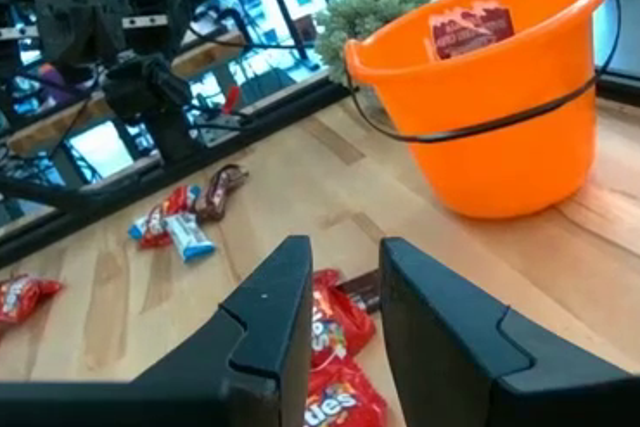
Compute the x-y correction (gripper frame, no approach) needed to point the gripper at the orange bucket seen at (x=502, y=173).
0.113 meters right, 0.069 meters down
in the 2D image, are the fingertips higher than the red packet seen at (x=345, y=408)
Yes
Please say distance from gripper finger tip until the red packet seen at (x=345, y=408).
Approximately 0.213 meters
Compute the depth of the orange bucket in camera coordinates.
Approximately 0.355 meters
